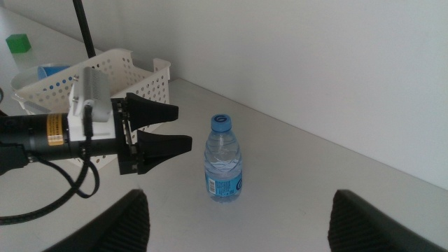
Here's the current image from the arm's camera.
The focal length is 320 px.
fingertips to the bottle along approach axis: 349 millimeters
